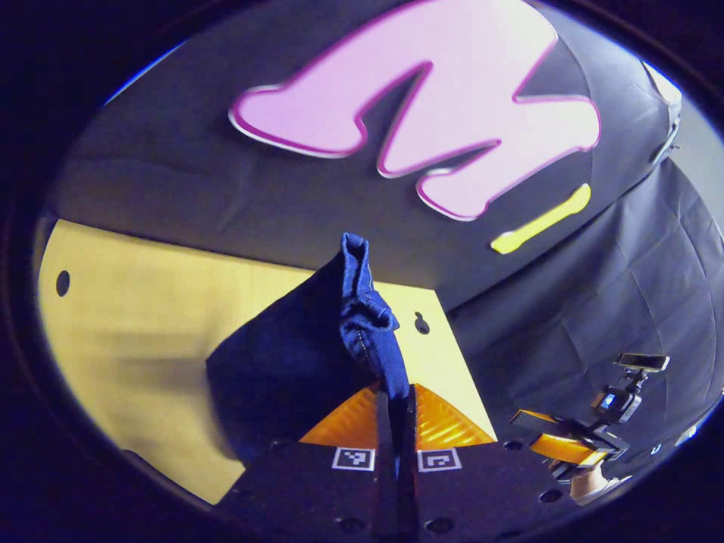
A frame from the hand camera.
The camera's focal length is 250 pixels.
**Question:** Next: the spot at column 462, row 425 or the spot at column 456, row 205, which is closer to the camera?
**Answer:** spot at column 462, row 425

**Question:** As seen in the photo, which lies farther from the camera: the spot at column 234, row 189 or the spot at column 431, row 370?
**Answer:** spot at column 431, row 370

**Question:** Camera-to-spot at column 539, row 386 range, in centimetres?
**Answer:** 63.6

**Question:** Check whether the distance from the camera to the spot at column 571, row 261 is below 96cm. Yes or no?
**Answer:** yes

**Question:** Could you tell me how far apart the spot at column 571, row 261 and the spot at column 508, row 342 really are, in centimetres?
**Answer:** 42.1

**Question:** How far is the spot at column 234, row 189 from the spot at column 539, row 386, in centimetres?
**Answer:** 107.8

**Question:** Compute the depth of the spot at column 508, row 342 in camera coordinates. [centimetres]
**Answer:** 76.2

